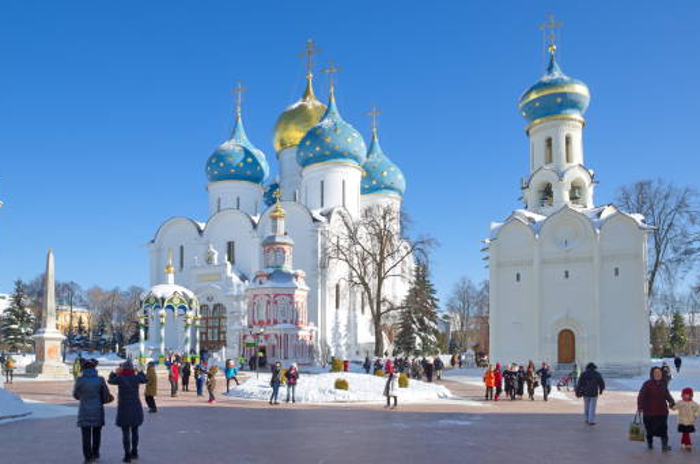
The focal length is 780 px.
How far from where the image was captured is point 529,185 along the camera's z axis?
125 ft

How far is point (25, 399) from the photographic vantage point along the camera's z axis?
60.3ft

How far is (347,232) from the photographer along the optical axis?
44.0 meters

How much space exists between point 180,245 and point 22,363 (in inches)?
426

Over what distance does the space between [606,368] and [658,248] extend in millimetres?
7891

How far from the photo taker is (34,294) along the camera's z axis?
78889 millimetres

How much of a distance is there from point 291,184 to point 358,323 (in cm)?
1077

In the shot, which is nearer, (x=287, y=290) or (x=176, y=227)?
(x=287, y=290)

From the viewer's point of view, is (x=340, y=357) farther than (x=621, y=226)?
Yes

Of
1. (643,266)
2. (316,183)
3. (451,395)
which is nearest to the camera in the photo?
(451,395)

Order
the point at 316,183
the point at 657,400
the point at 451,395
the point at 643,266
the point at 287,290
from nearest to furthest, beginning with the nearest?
the point at 657,400 → the point at 451,395 → the point at 643,266 → the point at 287,290 → the point at 316,183

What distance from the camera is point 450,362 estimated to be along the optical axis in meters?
50.1

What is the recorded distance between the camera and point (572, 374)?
26.8 metres

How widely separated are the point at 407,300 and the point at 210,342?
1102cm

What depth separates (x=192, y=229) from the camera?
4537 centimetres

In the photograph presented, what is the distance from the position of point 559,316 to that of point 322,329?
13.3 meters

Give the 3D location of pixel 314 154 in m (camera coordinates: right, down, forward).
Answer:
(-2.06, -4.52, 45.34)

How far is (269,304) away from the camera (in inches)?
1516

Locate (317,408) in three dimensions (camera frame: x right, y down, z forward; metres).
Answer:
(-0.74, 3.98, 17.63)

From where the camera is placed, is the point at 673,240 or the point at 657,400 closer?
the point at 657,400

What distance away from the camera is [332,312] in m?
42.5

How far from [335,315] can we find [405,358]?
7.23m

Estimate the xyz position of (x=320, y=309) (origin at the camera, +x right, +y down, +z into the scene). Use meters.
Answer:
(-1.59, 4.13, 41.56)
